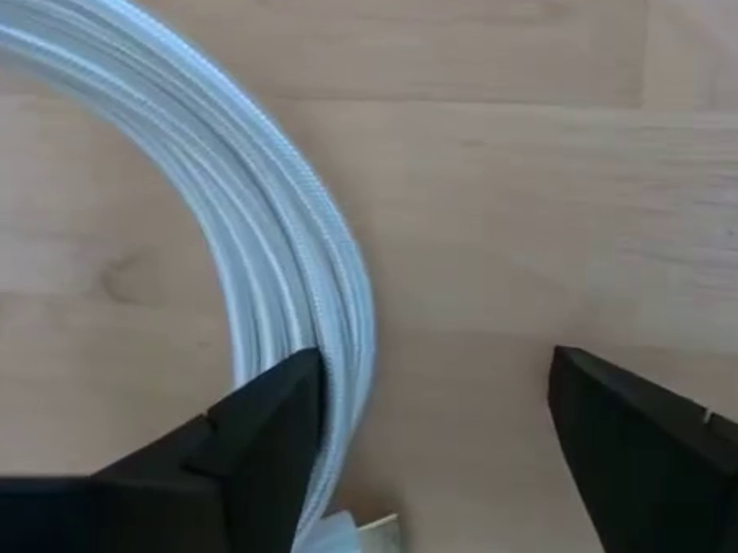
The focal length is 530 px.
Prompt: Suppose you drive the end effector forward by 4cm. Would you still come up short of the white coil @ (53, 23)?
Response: No

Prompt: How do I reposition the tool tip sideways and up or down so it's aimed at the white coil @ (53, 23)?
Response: 7.9cm to the left, 6.7cm up

